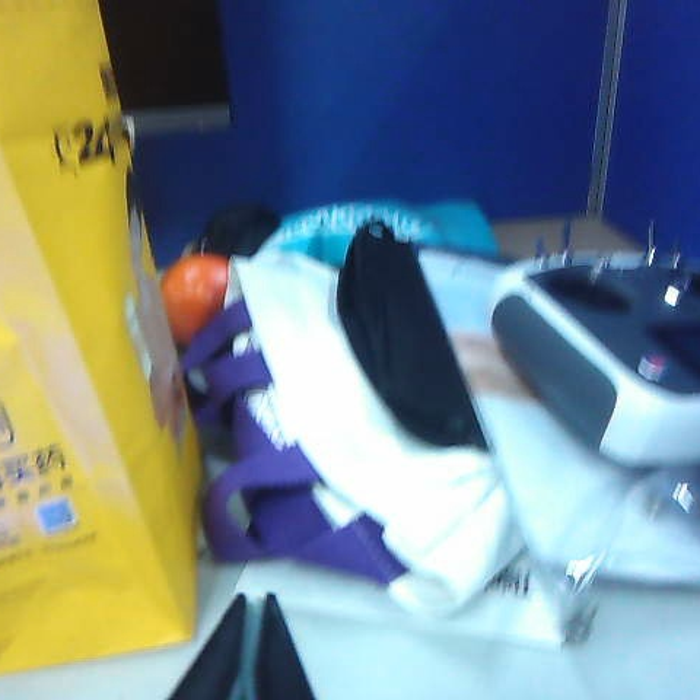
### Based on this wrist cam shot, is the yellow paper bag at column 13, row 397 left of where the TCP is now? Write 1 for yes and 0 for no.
1

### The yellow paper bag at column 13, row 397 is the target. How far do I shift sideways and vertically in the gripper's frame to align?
Left: 99 millimetres, then down: 54 millimetres

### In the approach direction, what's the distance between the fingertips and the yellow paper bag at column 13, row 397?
About 124 millimetres

